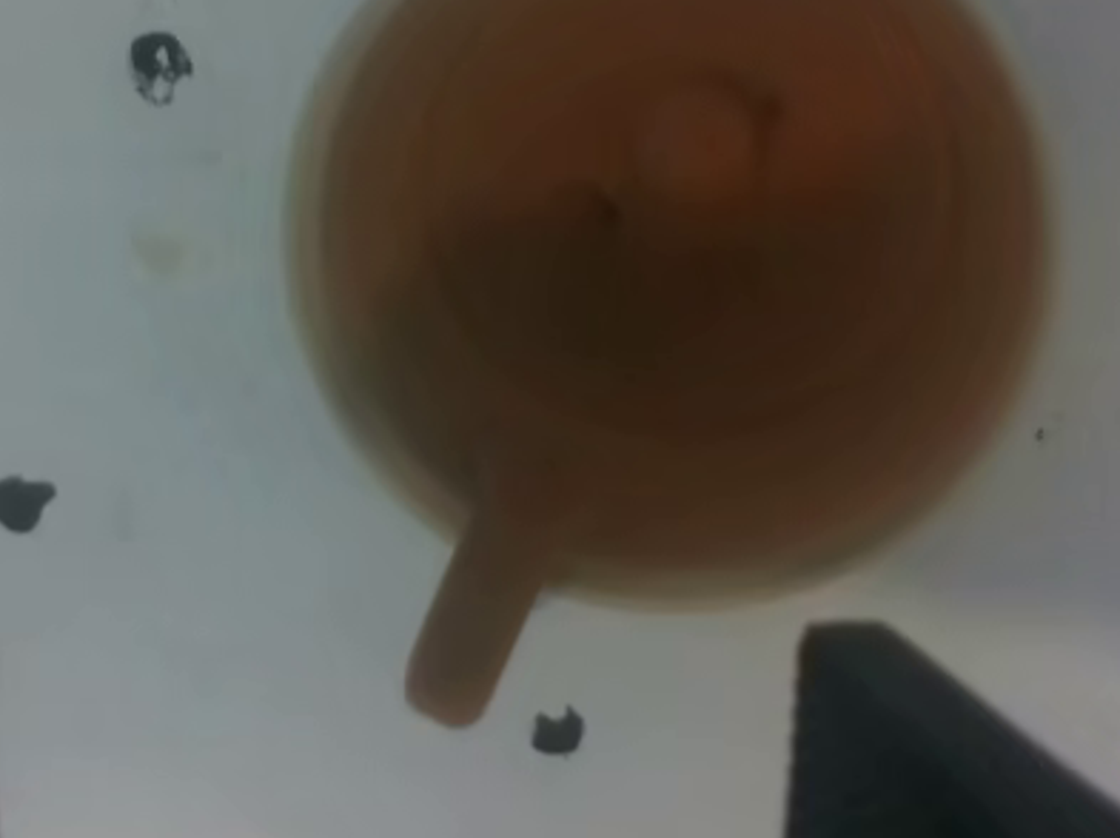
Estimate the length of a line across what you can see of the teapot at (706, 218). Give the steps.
Actual size ≈ 10.6 cm
Edge pixels: (323, 380), (1014, 89)
Apparent size = √((1014 - 323)² + (380 - 89)²) = 750 px
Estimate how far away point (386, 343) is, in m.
0.205
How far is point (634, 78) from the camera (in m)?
0.190
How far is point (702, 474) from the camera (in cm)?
19.5
